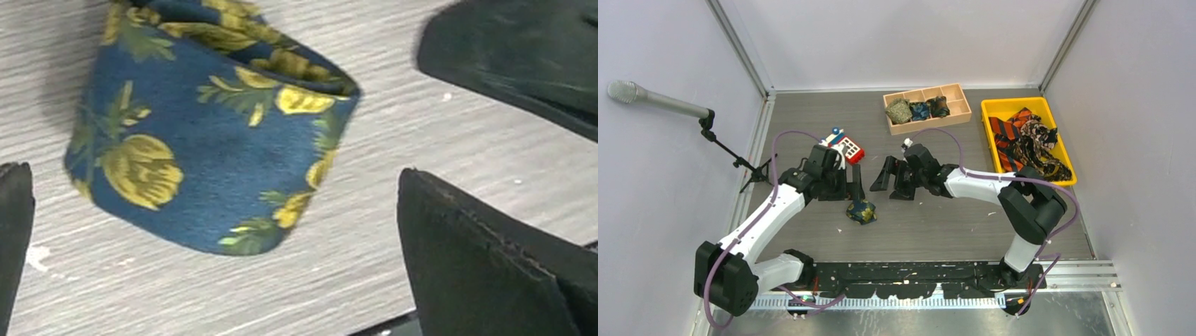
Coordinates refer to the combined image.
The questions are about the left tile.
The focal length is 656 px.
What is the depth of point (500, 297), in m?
0.09
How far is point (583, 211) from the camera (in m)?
0.36
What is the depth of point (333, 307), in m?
0.32
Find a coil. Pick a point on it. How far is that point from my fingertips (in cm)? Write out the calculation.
Where the fingertips would meet: at (212, 179), depth ≈ 14.9 cm
Coil: at (211, 120), depth ≈ 18.6 cm
Ahead = object depth − fingertip depth = 18.6 − 14.9 = 3.7 cm
Right of the fingertips ≈ -0.1 cm
Down from the fingertips ≈ -1.2 cm
Straight-line distance = √(ahead² + right² + down²) = √(3.7² + (-0.1)² + (-1.2)²) = 3.9 cm
